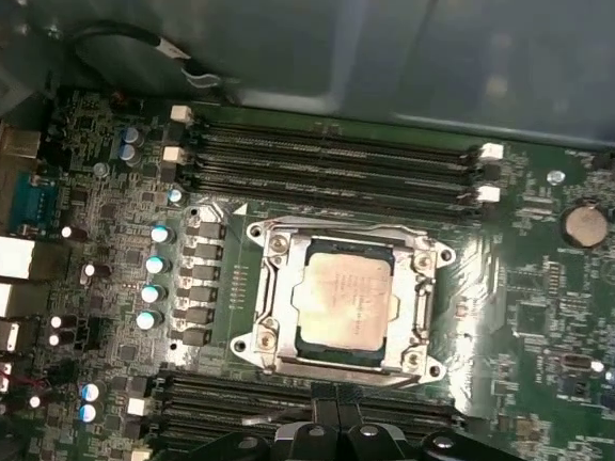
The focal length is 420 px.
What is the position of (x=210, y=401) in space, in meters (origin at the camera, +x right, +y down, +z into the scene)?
(-0.046, 0.082, 0.199)

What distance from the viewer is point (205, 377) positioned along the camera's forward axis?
0.660 ft

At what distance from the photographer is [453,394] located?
202 mm

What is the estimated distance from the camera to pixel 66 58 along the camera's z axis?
18.3cm

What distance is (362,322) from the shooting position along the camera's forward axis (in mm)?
198

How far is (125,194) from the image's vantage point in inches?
8.45

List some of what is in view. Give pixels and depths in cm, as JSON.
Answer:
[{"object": "cpu", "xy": [346, 296], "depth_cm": 20.0}, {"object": "motherboard", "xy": [523, 300], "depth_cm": 20.7}]

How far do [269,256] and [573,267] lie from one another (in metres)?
0.153

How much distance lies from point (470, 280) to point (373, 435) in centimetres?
11.8

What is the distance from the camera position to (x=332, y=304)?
0.654 ft

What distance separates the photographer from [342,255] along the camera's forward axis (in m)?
0.203

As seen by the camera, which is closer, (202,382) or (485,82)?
(485,82)

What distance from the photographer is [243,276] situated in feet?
0.684

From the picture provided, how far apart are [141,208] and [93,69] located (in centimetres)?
6.6

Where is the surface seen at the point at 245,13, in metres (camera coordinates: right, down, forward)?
(-0.022, -0.075, 0.148)

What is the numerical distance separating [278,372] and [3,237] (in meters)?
0.137

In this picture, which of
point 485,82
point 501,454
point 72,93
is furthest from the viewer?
point 72,93
